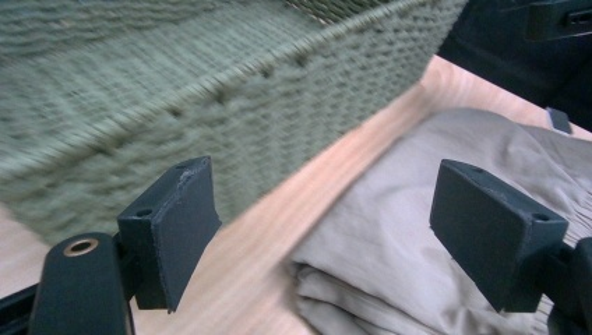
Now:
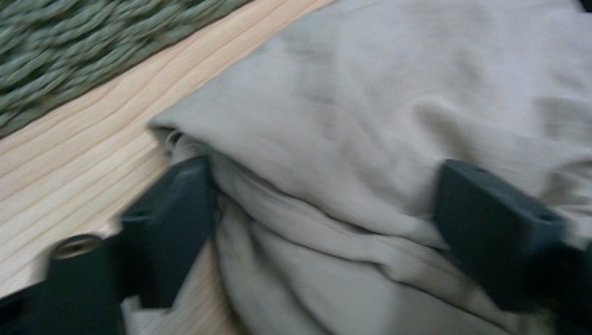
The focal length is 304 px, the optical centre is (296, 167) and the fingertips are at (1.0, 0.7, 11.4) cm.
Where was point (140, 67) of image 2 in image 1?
[254, 206]
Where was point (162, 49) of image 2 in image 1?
[265, 193]
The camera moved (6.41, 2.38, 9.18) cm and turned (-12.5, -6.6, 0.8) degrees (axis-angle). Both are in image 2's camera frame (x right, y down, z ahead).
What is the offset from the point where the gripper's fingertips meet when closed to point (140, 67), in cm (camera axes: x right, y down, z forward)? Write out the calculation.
In image 1: (254, 206)
Lens distortion: small
Without the rotation = (254, 206) rotated by (12.5, 6.6, -0.8) degrees = (290, 140)
Shift in x = 290 - 140 = 150 px
Pixels from centre = 290 - 296 = -6 px
Depth = (focal length × move right - pixels from centre × move ahead) / shift = (304 × 6.41 - (-6) × 9.18) / 150 = (1948.64 - (-55.08)) / 150 = 2003.72 / 150 = 13.4 cm
Right of the camera = (x - centre x) × depth / focal length = (140 - 296) × 13.4 / 304 = -6.9 cm
Down from the camera = (y - centre y) × depth / focal length = (67 - 167) × 13.4 / 304 = -4.4 cm
Offset = (right, down, depth) - fingertips = (-6.9, -4.4, 13.4) - (1.0, 0.7, 11.4) = (-7.9, -5.1, 2.0) cm
Between the fingers? no
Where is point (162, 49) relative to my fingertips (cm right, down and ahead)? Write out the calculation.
In image 1: (265, 193)
Lens distortion: small
Without the rotation = (265, 193) rotated by (12.5, 6.6, -0.8) degrees = (300, 127)
Shift in x = 300 - 162 = 138 px
Pixels from centre = 300 - 296 = 4 px
Depth = (focal length × move right - pixels from centre × move ahead) / shift = (304 × 6.41 - 4 × 9.18) / 138 = (1948.64 - 36.72) / 138 = 1911.92 / 138 = 13.9 cm
Right of the camera = (x - centre x) × depth / focal length = (162 - 296) × 13.9 / 304 = -6.1 cm
Down from the camera = (y - centre y) × depth / focal length = (49 - 167) × 13.9 / 304 = -5.4 cm
Offset = (right, down, depth) - fingertips = (-6.1, -5.4, 13.9) - (1.0, 0.7, 11.4) = (-7.1, -6.1, 2.5) cm
Between the fingers? no
